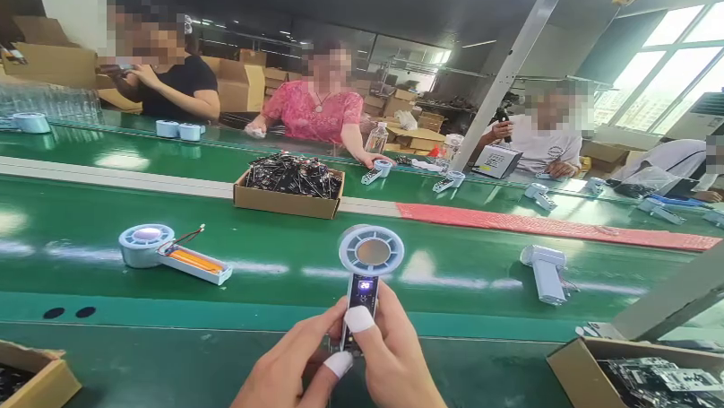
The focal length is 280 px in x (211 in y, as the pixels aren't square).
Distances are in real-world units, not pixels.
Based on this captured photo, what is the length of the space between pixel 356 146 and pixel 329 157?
0.112 metres

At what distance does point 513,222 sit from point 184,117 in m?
1.527

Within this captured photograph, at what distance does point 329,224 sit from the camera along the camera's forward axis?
58.7cm

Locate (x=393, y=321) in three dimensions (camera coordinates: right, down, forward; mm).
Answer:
(29, 140, 271)

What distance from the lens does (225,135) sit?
49.64 inches

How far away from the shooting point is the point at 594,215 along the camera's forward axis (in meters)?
4.006

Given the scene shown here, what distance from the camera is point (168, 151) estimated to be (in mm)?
906

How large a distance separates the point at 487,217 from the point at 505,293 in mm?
316

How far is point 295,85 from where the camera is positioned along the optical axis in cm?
112.0

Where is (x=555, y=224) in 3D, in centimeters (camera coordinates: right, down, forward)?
(55.4, 7.3, 82.5)

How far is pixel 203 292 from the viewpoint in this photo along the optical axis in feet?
1.248

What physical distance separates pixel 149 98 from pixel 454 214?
4.845 feet

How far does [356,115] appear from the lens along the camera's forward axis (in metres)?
1.075

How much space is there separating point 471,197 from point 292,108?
35.90 inches

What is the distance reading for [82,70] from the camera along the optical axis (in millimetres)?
1283

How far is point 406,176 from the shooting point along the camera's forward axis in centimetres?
165.0

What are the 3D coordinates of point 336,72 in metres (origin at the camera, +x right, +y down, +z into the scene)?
(-0.094, -0.659, 1.008)

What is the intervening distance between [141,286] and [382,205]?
0.503 metres
